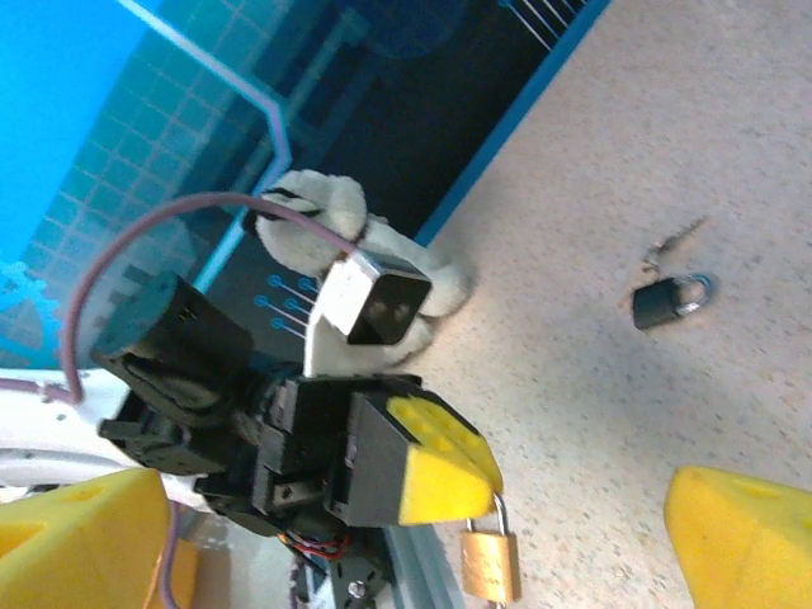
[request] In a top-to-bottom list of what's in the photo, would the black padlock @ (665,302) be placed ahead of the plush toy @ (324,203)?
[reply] no
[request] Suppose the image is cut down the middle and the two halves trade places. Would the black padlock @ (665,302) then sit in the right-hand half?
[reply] no
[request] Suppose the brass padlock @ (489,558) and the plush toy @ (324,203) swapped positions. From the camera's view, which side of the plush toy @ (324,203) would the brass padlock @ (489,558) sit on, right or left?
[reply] left
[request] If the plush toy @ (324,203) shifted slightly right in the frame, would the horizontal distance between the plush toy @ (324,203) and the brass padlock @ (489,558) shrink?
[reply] yes
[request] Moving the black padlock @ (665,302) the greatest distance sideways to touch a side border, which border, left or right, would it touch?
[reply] left
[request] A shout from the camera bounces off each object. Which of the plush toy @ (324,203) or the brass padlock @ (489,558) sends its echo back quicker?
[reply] the brass padlock
